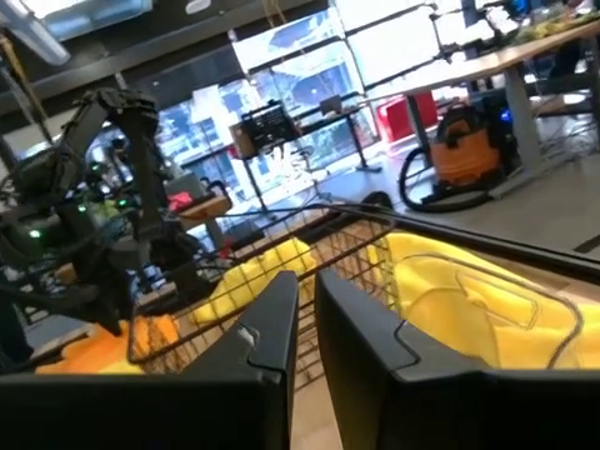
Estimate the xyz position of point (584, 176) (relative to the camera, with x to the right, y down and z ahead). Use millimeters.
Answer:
(1735, -294, 2577)

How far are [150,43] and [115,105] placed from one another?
3.942 meters

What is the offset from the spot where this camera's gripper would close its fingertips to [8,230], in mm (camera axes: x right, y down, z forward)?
(-363, -11, 367)

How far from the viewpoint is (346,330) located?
7.8cm

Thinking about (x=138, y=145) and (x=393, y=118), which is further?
(x=393, y=118)

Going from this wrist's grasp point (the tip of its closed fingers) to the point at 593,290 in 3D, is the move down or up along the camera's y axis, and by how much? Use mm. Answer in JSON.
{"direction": "down", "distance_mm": 44}

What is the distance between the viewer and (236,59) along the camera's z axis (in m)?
4.206

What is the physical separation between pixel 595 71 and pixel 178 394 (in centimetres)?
339.4

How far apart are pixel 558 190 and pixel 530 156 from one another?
1.325ft

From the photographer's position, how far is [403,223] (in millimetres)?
687

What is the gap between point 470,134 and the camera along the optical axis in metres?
2.950

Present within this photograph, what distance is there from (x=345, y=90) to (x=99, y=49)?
2.560 m

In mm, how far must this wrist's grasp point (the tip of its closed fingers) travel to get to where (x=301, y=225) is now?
740

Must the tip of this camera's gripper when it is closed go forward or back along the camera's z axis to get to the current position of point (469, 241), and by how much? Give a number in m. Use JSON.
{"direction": "forward", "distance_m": 0.442}

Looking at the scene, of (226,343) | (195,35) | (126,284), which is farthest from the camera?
(195,35)

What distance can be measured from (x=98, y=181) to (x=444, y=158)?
2860 mm

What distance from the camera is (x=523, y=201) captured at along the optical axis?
2.580m

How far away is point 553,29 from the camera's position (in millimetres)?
2951

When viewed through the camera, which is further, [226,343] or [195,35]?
[195,35]

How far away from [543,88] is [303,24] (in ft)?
7.913

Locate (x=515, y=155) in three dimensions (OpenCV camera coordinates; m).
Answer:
(1.555, -0.502, 3.029)

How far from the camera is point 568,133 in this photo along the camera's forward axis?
3.198 metres

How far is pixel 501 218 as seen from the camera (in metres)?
2.491

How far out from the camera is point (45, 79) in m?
3.880

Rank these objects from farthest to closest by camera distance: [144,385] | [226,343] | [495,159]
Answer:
[495,159]
[226,343]
[144,385]

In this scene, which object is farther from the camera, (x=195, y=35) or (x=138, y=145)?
(x=195, y=35)

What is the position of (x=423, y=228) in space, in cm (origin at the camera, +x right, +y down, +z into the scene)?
(18.8, 0.5, 63.7)
